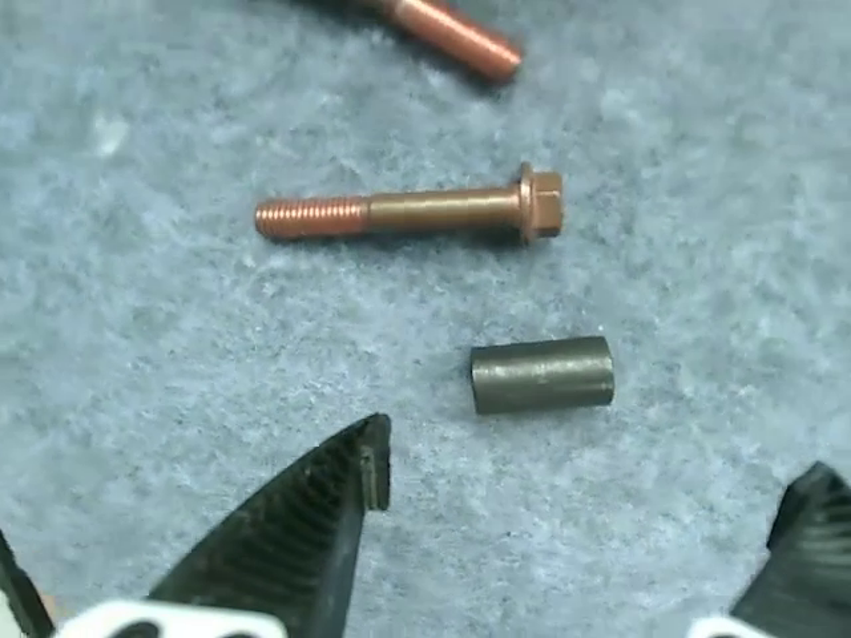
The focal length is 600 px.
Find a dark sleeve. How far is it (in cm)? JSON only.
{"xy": [544, 374], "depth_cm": 14.4}
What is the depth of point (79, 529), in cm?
18.0
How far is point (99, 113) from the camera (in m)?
0.150
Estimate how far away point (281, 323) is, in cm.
16.0
